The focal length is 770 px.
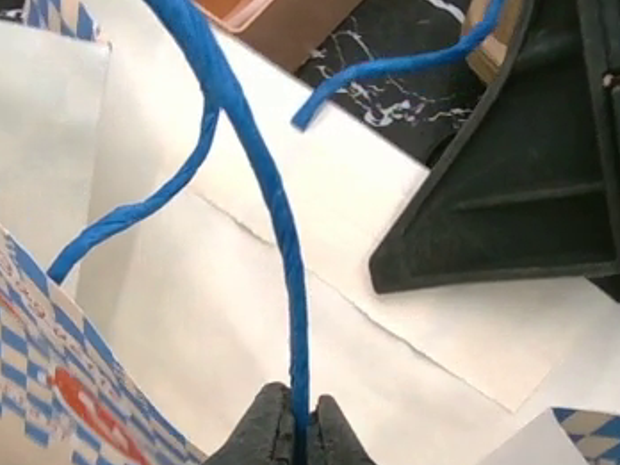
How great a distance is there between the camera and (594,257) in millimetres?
214

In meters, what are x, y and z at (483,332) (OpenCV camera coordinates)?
(0.053, 0.031, 0.235)

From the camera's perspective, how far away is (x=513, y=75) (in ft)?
0.706

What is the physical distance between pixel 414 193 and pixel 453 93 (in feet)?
0.915

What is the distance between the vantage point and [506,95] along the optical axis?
218mm

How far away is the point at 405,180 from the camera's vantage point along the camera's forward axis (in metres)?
0.246

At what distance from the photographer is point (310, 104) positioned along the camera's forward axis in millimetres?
251

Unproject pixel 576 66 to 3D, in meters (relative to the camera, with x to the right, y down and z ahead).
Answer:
(0.071, -0.043, 0.209)

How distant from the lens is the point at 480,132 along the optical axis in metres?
0.224

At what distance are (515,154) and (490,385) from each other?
0.225ft

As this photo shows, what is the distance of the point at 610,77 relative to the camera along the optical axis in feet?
0.645

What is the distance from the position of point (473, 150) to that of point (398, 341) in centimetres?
6.2

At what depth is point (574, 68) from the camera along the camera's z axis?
20.9 cm

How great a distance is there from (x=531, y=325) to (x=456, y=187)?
4.8 cm

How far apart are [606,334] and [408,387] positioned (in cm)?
6.1

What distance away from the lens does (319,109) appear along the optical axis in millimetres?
252

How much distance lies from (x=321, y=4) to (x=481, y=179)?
286mm

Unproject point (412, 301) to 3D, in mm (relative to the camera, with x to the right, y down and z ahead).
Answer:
(32, 22, 243)
